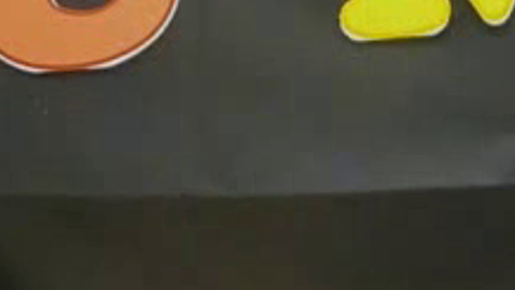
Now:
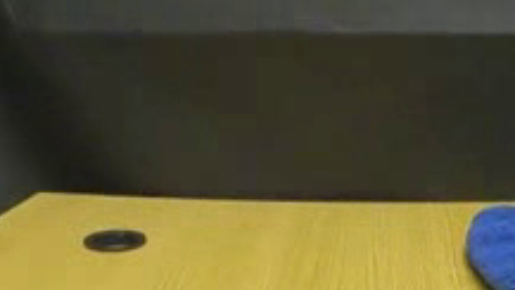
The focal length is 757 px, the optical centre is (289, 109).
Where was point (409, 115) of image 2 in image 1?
[293, 264]
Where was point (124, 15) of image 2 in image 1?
[39, 173]
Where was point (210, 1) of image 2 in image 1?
[110, 161]
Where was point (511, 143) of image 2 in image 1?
[392, 288]
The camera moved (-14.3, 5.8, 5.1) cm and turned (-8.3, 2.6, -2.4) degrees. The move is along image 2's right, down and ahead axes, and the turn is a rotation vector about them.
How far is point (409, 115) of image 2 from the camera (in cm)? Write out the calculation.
Same point in image 1: (293, 264)
Lens distortion: too large to triangulate
Depth ≈ 68.6 cm
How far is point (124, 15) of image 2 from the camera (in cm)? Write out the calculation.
Same point in image 1: (39, 173)
Lens distortion: too large to triangulate
Depth ≈ 72.2 cm
